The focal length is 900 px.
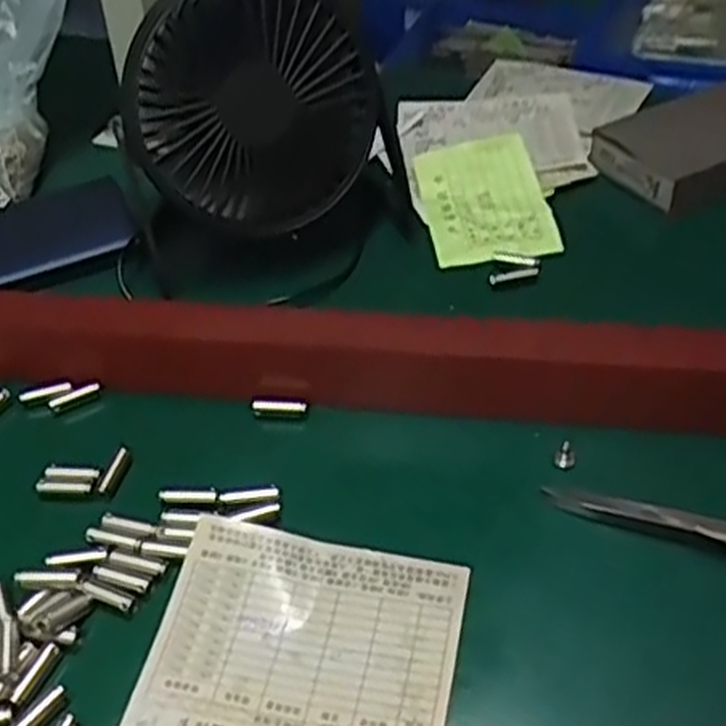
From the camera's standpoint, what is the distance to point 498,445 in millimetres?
397

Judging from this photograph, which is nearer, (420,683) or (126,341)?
(420,683)

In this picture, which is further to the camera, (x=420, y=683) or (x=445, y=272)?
(x=445, y=272)

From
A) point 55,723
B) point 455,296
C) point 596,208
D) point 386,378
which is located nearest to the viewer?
point 55,723

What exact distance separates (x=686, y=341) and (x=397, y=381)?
120mm

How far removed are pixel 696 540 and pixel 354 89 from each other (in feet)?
0.905

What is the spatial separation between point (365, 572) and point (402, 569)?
14 mm

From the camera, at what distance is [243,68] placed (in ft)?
1.434

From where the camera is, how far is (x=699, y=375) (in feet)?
1.210

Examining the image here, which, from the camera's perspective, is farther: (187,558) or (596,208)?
(596,208)

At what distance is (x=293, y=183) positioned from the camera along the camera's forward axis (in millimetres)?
455

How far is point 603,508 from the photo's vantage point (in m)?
0.355

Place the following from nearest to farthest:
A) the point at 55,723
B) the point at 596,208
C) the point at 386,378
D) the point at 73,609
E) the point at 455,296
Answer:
the point at 55,723 → the point at 73,609 → the point at 386,378 → the point at 455,296 → the point at 596,208

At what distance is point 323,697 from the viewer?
30.9 centimetres

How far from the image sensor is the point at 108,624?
334 mm

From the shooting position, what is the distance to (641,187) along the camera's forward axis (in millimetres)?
515

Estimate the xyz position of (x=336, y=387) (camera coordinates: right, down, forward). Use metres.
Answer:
(-0.012, 0.012, 0.415)

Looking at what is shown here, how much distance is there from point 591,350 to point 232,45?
22.1 centimetres

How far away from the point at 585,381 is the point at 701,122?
0.242m

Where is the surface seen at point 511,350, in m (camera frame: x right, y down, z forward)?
(0.061, -0.005, 0.375)

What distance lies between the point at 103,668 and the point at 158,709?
0.028 m

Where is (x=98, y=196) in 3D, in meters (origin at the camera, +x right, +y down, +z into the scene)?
(-0.168, -0.106, 0.571)

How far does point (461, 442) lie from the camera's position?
15.74 inches
